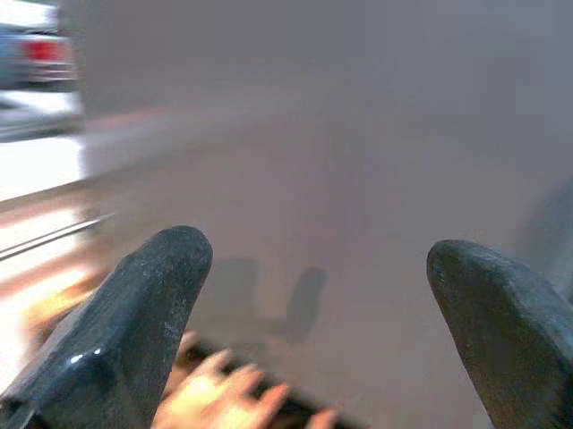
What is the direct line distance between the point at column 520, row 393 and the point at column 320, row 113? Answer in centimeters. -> roughly 16.2 centimeters
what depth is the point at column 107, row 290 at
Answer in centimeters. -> roughly 6.5 centimeters
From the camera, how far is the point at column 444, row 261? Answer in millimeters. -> roughly 92 millimeters
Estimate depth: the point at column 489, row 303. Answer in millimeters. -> roughly 74 millimeters
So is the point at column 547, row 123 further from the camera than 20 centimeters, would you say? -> no
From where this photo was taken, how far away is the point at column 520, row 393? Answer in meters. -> roughly 0.065 meters
